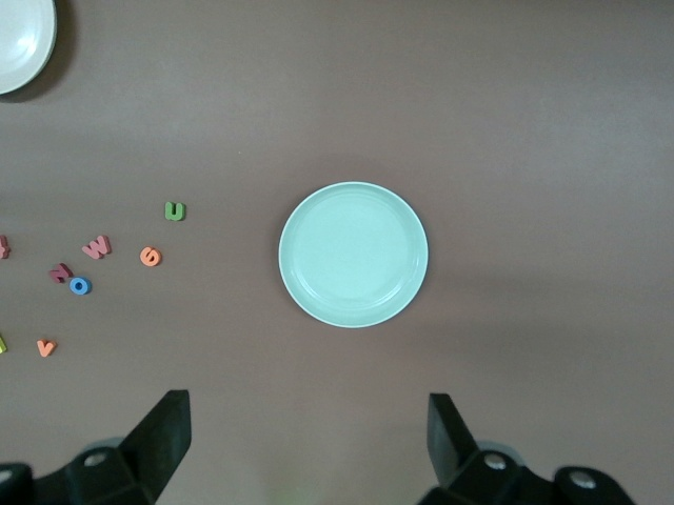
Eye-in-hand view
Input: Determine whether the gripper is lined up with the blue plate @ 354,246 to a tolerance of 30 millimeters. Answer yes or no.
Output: No.
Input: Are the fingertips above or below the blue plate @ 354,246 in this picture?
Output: The fingertips appear below the blue plate @ 354,246 in the picture.
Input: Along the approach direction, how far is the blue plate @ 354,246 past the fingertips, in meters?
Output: It's 0.400 meters.
